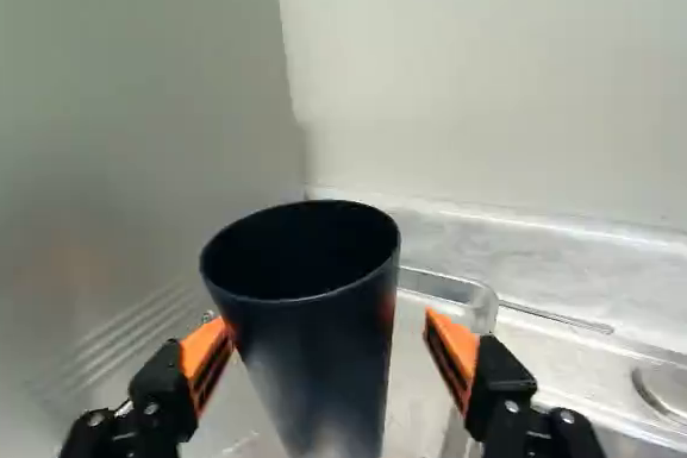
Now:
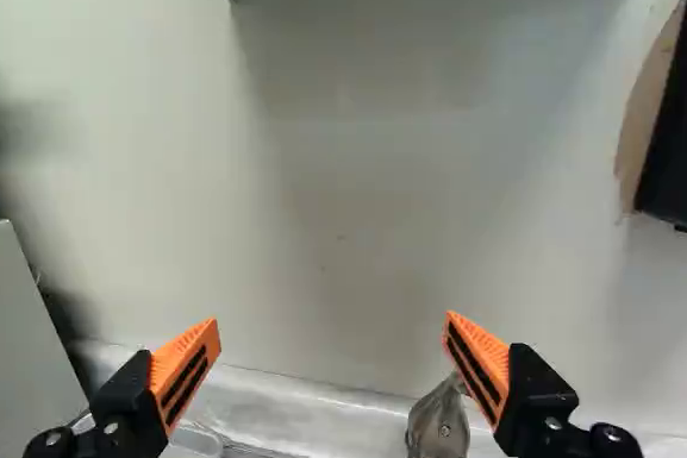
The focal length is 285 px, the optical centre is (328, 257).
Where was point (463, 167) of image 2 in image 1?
out of view
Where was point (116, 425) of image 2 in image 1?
on the gripper
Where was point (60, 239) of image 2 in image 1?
[288, 42]
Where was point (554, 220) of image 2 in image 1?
out of view
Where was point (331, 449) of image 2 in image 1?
[651, 317]
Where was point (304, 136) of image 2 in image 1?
out of view
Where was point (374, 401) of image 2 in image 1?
out of view
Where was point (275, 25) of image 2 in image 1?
out of view
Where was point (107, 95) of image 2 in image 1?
out of view
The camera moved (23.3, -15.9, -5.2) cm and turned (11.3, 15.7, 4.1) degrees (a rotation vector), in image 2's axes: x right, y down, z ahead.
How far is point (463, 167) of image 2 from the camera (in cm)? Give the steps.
Match in image 1: out of view, so can't triangulate
Depth by eye ≈ 25.1 cm
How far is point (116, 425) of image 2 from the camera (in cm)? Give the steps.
Match in image 1: it moves with the camera, so can't triangulate
Depth by eye ≈ 10.1 cm
